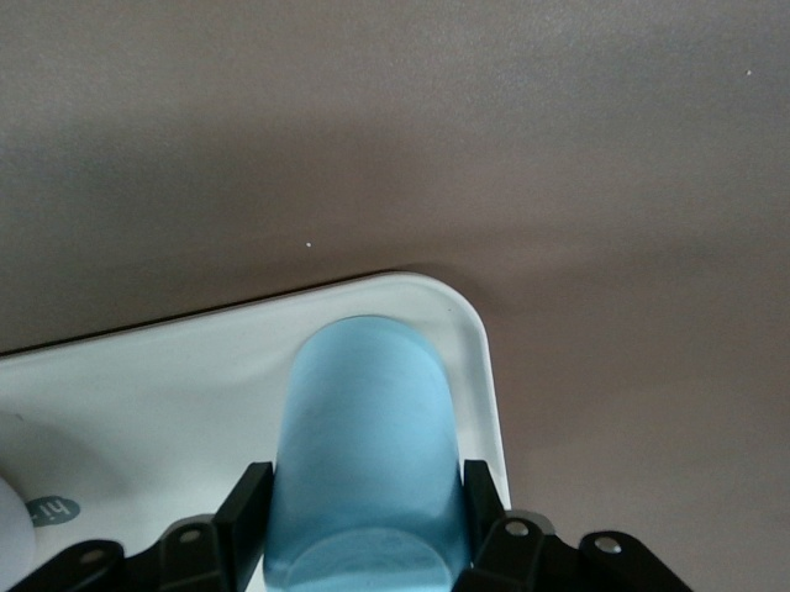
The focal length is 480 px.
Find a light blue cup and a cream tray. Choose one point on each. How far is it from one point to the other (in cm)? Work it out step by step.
Light blue cup: pixel (363, 431), depth ≈ 13.9 cm
Cream tray: pixel (148, 395), depth ≈ 19.4 cm
Difference in the image plane ≈ 9.2 cm
Depth difference = 19.4 − 13.9 = 5.5 cm
Straight-line distance = √(difference in the image plane² + depth difference²) = √(9.2² + 5.5²) = 10.7 cm
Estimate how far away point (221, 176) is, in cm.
16.6
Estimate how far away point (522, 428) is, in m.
0.217
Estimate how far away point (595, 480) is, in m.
0.233
